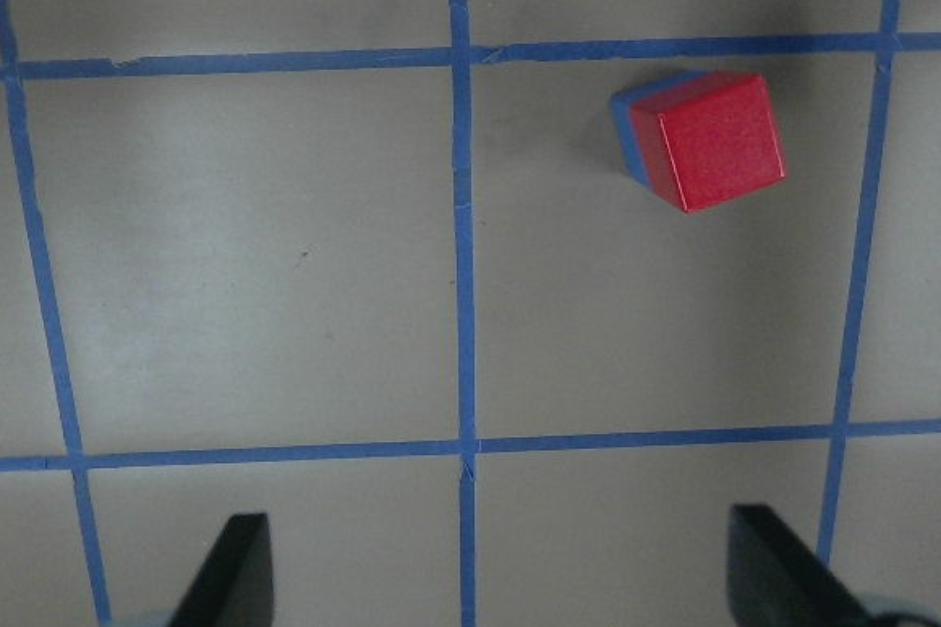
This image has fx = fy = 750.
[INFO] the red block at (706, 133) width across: 6.1 centimeters
